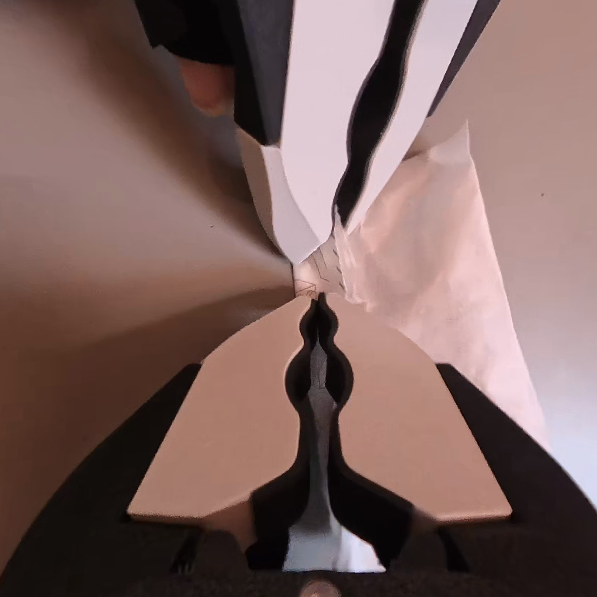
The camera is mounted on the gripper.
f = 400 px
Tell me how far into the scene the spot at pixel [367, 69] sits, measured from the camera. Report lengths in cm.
Somewhere near 9.4 cm.
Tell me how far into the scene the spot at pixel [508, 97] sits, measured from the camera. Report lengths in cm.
Somewhere near 15.4 cm.
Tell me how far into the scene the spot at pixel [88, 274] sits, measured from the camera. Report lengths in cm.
Somewhere near 14.7 cm.
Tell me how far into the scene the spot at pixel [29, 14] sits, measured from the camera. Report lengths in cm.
Somewhere near 15.2 cm.
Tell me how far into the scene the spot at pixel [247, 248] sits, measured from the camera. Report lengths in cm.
Somewhere near 14.9 cm.
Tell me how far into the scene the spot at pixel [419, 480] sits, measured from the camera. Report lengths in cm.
Somewhere near 6.6 cm.
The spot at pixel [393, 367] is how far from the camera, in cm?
That's 9.3 cm.
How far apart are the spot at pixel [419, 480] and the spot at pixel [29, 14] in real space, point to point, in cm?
19.2 cm or so.
